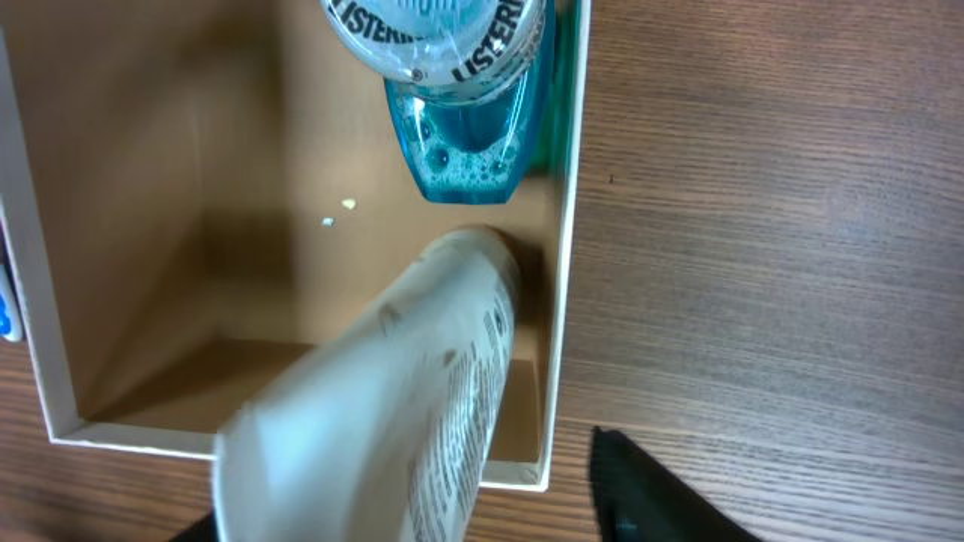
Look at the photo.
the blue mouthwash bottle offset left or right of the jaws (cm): left: 0.2
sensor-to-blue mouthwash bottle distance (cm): 6.5
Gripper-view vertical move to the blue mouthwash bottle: up
